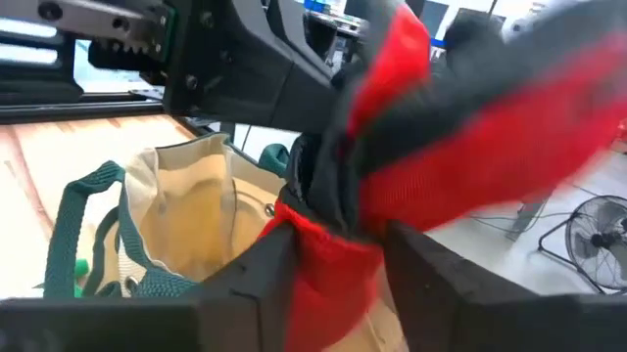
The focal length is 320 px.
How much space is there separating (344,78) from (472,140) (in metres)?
0.050

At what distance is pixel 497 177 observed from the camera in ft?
0.339

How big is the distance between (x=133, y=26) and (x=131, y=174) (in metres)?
0.107

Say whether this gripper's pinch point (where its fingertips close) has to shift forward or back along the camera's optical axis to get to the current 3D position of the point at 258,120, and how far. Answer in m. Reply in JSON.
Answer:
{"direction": "forward", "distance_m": 0.022}

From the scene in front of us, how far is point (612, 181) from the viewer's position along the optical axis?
11.404ft

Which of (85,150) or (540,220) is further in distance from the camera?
(540,220)

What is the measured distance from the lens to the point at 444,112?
96 millimetres

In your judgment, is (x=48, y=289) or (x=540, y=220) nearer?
(x=48, y=289)

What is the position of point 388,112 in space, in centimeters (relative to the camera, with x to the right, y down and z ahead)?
(2.4, -2.0, 9.9)

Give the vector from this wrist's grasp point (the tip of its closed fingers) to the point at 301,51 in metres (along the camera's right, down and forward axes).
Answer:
(-0.015, -0.074, 0.030)

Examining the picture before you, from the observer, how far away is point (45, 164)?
389 millimetres

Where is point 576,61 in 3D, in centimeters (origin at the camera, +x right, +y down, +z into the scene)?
(7.6, -3.3, 9.0)

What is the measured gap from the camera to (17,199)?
32.9 cm

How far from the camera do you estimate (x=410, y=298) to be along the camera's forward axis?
8.2 cm

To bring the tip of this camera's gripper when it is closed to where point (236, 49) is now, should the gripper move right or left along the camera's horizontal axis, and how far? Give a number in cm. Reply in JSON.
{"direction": "left", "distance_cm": 4.1}

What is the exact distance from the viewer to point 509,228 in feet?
7.728

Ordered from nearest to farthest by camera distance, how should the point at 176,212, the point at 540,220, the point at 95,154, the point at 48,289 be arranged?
the point at 48,289 → the point at 176,212 → the point at 95,154 → the point at 540,220

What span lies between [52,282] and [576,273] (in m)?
2.802

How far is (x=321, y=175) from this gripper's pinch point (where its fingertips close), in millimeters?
20

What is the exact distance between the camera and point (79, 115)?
19.99 inches

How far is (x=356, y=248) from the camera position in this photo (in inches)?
4.06

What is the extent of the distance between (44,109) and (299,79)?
53.5cm

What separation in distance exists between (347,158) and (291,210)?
0.082 ft

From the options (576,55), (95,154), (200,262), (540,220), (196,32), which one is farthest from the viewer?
(540,220)

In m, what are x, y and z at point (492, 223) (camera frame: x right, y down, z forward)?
(1.388, 0.352, 2.423)

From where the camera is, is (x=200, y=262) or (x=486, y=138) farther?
(x=200, y=262)

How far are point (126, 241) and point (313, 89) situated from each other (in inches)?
4.32
